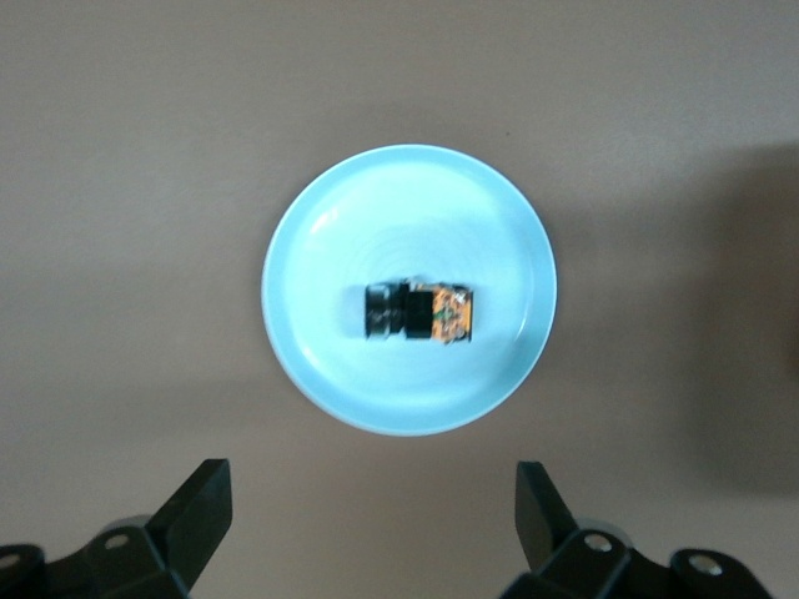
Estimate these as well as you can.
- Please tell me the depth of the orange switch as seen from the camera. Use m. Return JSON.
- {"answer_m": 0.296}
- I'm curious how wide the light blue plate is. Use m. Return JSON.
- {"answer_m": 0.188}
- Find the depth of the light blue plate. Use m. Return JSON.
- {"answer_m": 0.313}
